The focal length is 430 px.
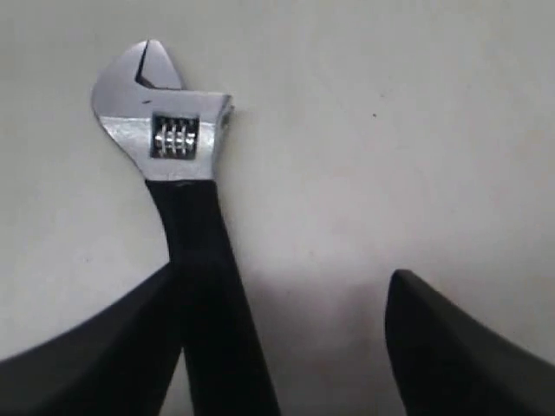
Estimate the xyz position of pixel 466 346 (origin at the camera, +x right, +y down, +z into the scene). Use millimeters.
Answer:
(35, 29, 79)

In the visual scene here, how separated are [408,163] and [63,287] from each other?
125mm

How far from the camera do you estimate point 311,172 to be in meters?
0.15

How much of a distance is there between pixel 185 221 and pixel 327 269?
50 millimetres

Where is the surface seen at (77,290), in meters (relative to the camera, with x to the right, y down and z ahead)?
(-0.065, 0.033, 0.141)

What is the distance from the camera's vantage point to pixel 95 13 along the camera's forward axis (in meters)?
0.16

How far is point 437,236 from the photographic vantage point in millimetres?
150

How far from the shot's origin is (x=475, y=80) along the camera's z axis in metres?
0.16

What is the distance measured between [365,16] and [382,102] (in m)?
0.04

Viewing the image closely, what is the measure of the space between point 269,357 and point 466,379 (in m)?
0.08

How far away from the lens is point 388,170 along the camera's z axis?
155mm

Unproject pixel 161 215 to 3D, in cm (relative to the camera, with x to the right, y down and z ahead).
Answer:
(-3.7, 0.8, 13.7)

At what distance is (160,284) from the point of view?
0.10 meters

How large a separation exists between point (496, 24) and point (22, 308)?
20.0 centimetres

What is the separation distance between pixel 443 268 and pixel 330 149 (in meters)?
0.06

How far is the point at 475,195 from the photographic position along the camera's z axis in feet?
0.51

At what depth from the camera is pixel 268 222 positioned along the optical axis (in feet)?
0.49

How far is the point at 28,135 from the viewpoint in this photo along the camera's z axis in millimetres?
152
